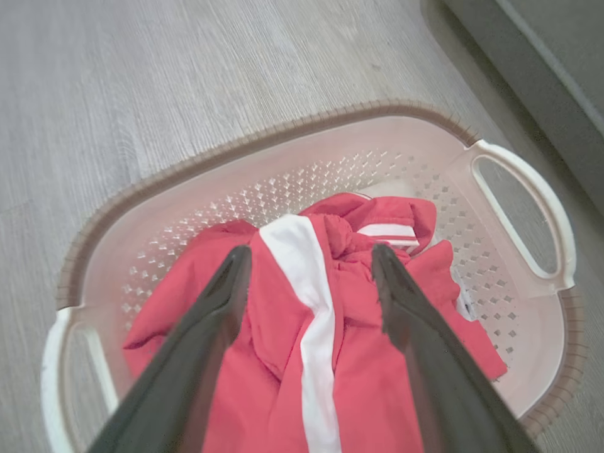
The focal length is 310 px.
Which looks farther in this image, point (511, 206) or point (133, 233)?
point (511, 206)

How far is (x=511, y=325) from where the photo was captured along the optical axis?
23.2 centimetres

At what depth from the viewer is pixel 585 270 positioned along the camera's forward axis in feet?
1.20

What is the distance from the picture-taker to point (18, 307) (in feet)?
1.07

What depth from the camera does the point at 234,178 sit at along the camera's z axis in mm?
233

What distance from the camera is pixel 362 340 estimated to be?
8.14 inches

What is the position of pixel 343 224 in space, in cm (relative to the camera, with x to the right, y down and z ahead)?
(3.0, -0.1, 22.5)

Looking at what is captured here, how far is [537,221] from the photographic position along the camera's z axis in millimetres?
378

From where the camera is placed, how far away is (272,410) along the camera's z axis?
20.7 centimetres

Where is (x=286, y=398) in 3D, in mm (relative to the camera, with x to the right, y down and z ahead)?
(-10, 112, 203)

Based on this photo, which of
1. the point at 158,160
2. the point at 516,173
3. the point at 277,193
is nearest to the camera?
the point at 516,173

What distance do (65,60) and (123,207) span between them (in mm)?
362

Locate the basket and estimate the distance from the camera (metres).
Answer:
(272,133), 0.215 metres

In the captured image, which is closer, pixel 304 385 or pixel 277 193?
pixel 304 385

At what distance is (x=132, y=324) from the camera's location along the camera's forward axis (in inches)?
8.29

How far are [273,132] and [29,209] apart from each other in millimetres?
324

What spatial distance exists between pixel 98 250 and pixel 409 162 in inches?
9.53

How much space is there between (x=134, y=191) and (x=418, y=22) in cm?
49.3
